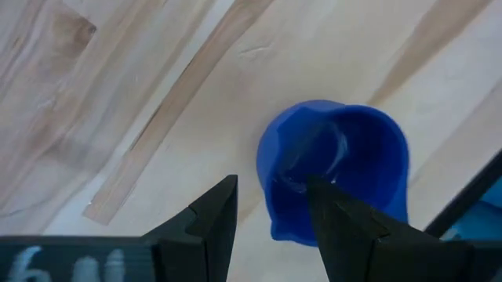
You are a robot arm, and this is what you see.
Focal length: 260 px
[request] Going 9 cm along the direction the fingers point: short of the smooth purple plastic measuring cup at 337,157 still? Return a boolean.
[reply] False
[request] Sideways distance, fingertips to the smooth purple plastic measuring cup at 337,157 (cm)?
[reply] Right: 4.4 cm
